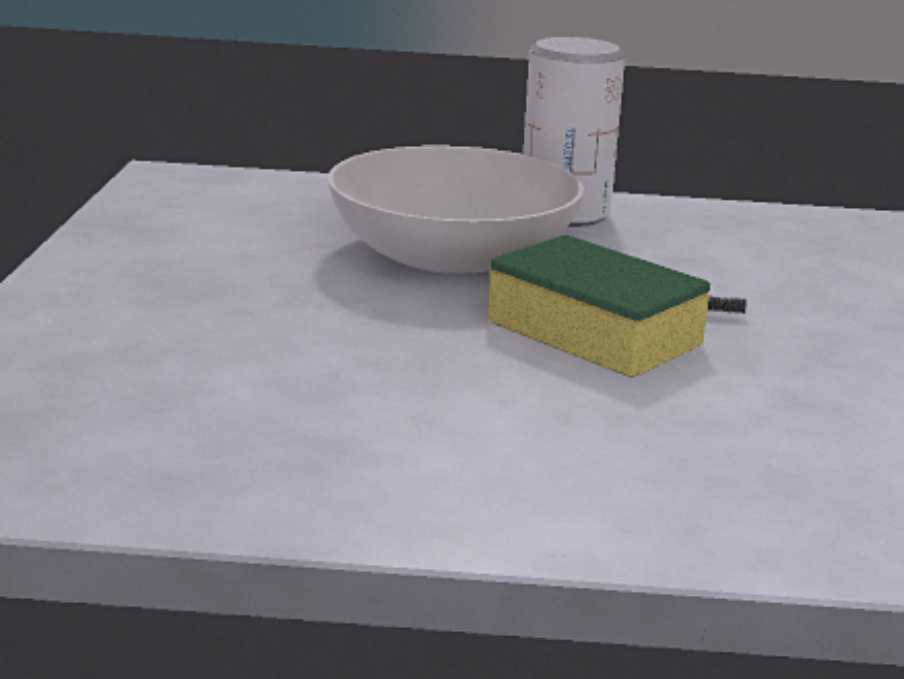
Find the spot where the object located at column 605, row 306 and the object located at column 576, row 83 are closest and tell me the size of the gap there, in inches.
5 inches.

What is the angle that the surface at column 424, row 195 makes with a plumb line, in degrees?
43°.

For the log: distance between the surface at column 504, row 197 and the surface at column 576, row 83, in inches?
4 inches.

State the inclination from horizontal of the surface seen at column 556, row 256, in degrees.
0°.

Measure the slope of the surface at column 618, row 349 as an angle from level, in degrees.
90°.

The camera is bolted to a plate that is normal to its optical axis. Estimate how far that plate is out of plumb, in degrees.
23°.

